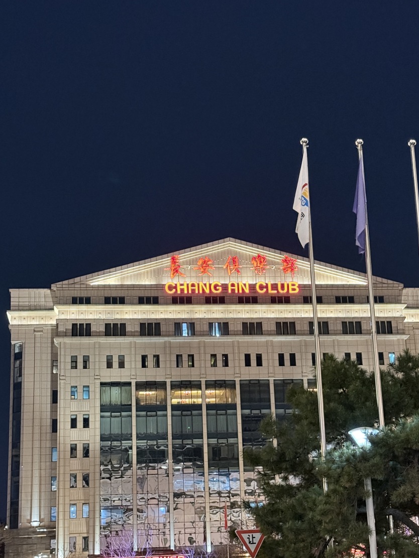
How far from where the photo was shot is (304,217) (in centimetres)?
2597

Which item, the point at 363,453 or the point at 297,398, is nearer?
the point at 363,453

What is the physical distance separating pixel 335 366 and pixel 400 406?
234 centimetres

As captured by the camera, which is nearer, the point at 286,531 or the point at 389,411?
the point at 286,531

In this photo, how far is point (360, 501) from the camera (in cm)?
2099

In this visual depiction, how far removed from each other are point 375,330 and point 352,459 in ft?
17.2

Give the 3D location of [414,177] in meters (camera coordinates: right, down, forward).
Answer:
(6.44, -3.20, 26.04)

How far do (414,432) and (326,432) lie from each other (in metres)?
6.85

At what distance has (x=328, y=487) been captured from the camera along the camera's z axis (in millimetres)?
19190

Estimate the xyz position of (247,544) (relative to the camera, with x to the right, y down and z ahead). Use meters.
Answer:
(0.93, 6.53, 20.16)

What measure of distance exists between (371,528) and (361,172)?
1071cm

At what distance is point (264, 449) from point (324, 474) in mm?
5274

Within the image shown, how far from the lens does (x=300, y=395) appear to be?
26.3 metres

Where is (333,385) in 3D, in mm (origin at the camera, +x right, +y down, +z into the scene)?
(3881, 3329, 25788)

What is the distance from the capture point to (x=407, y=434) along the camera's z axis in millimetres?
18493

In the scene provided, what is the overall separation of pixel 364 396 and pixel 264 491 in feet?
13.7

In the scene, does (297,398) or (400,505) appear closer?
(400,505)

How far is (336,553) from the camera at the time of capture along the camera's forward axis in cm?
1941

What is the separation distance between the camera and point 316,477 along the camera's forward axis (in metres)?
23.1

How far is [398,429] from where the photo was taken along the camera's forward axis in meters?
19.5

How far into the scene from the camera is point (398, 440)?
18.6 meters
